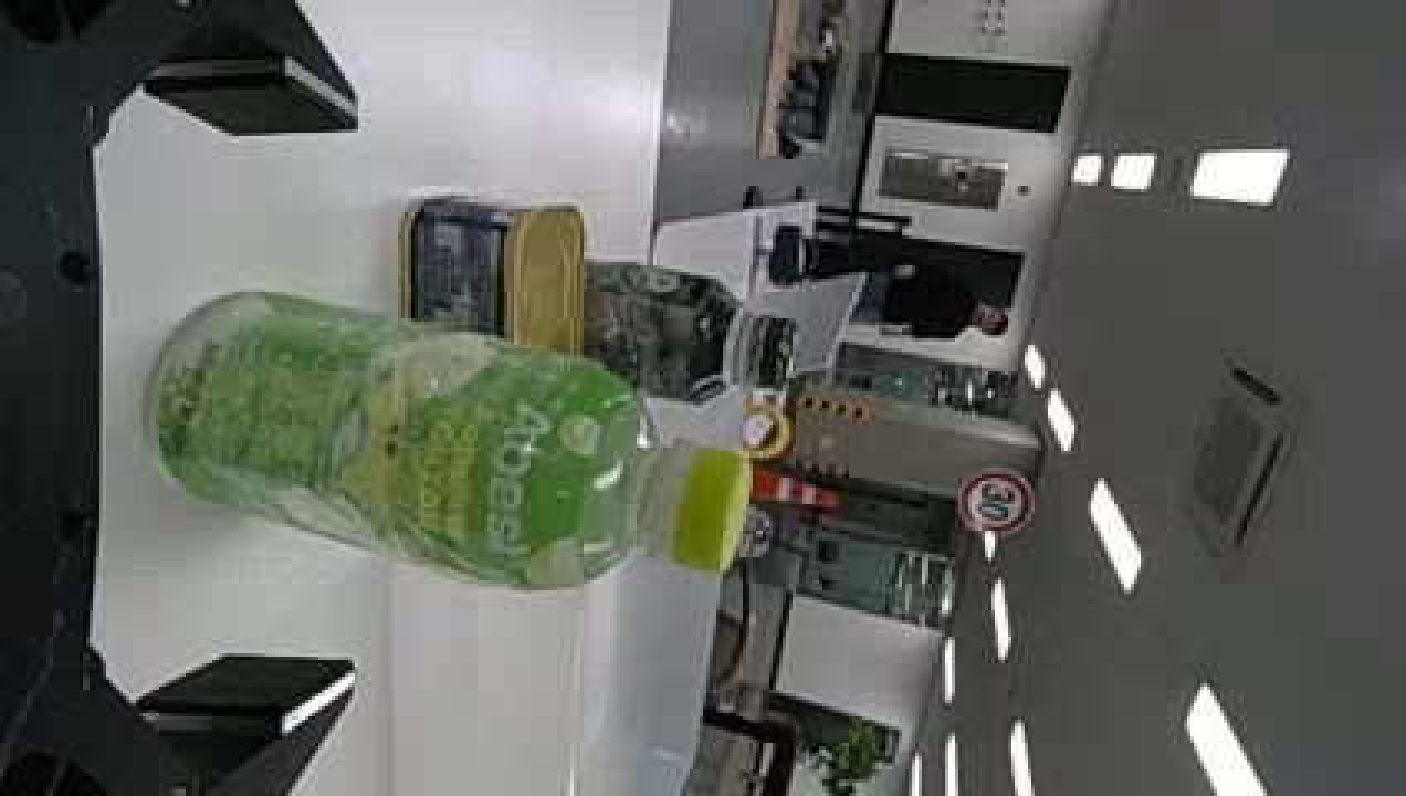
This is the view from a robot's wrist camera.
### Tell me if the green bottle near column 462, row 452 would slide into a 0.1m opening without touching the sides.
yep

